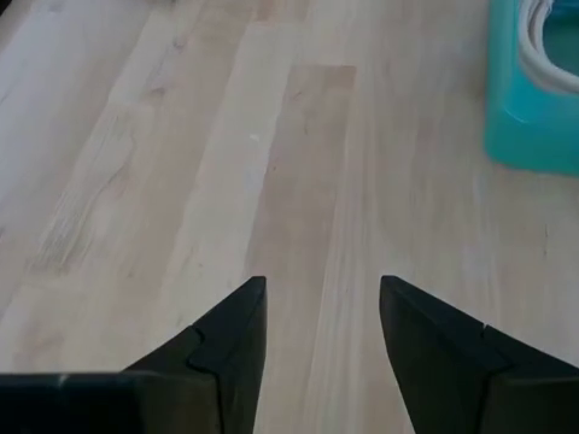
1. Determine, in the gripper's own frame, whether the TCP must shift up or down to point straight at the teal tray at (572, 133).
up
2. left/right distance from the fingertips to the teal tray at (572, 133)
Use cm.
right 13.7 centimeters
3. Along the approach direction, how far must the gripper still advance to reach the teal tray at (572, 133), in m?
0.107 meters
